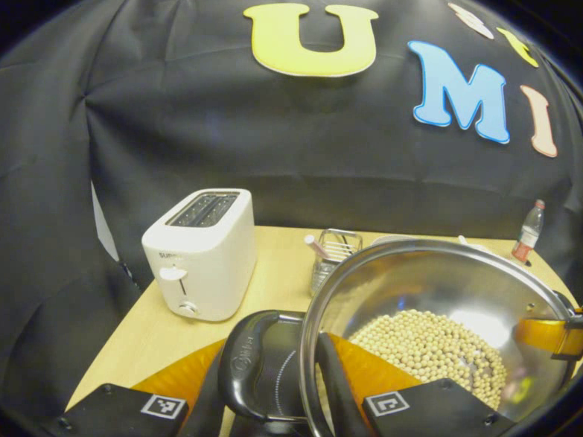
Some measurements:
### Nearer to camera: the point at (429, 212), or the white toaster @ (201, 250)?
The white toaster @ (201, 250).

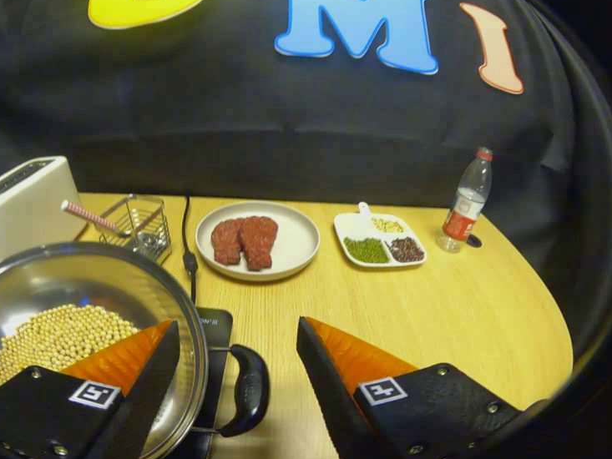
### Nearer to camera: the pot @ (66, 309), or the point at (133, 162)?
The pot @ (66, 309).

